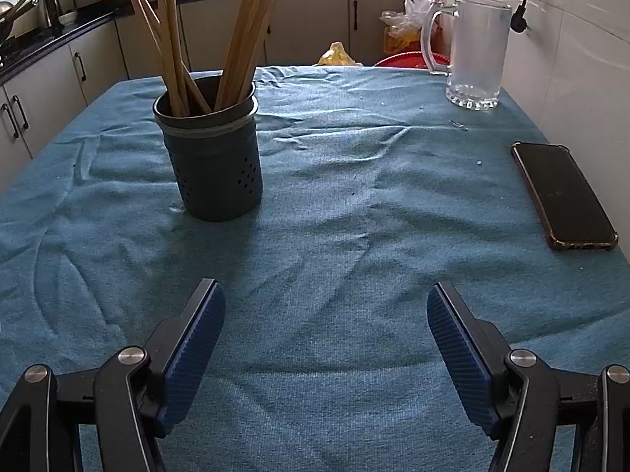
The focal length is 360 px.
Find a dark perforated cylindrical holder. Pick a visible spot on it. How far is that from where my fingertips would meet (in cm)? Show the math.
Where the fingertips would meet: pixel (327, 289), depth ≈ 12.9 cm
Dark perforated cylindrical holder: pixel (214, 150), depth ≈ 24.9 cm
Forward = object depth − fingertip depth = 24.9 − 12.9 = 12.0 cm
Right of the fingertips ≈ -8.1 cm
Down from the fingertips ≈ -6.6 cm
Total distance = √(forward² + right² + down²) = √(12.0² + (-8.1)² + (-6.6)²) = 15.9 cm
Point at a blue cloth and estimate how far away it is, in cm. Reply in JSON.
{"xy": [326, 424], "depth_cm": 16.4}
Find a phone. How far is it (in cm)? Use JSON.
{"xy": [574, 220], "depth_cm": 26.8}
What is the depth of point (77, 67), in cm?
112.5
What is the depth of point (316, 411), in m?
0.17
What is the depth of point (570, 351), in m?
0.18
